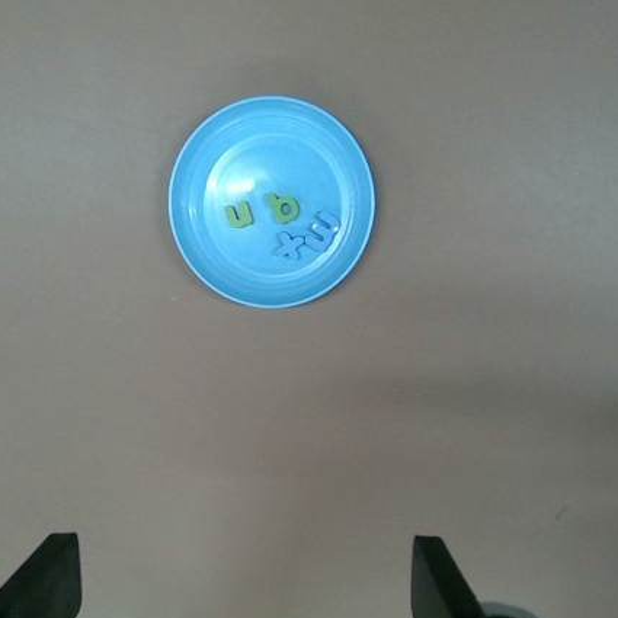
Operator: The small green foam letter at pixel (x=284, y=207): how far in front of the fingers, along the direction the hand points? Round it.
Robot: 41 centimeters
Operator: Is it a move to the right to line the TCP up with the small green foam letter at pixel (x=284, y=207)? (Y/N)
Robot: Y
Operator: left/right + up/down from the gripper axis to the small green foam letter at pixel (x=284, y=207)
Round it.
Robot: 1 centimeter right / 17 centimeters up
